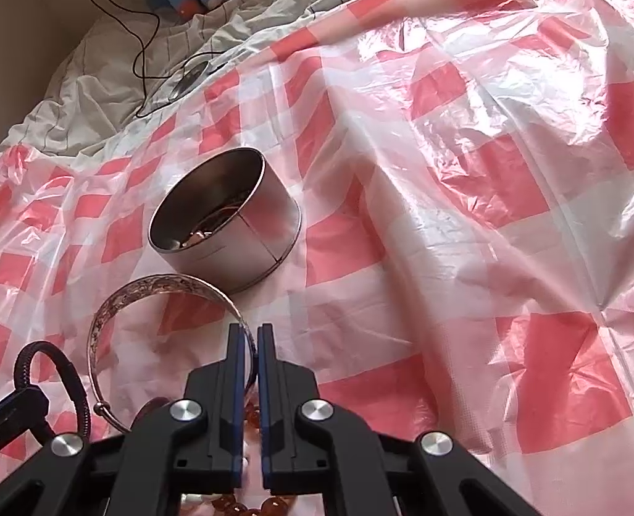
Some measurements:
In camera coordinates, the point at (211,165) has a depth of 28 cm.
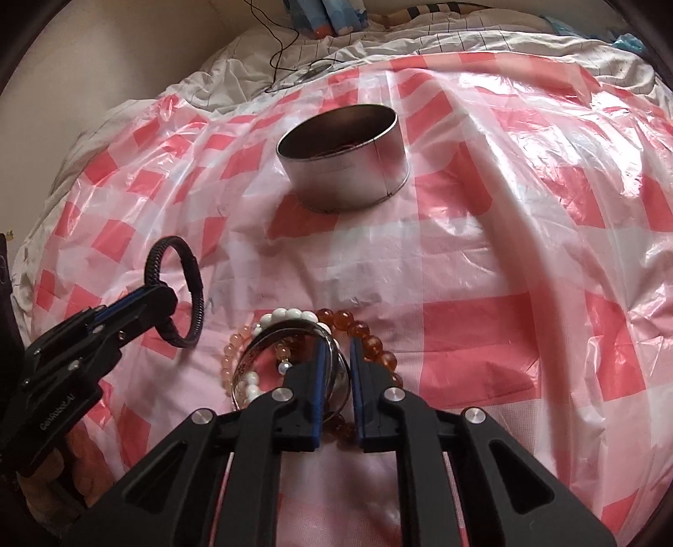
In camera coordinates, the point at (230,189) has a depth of 26 cm.
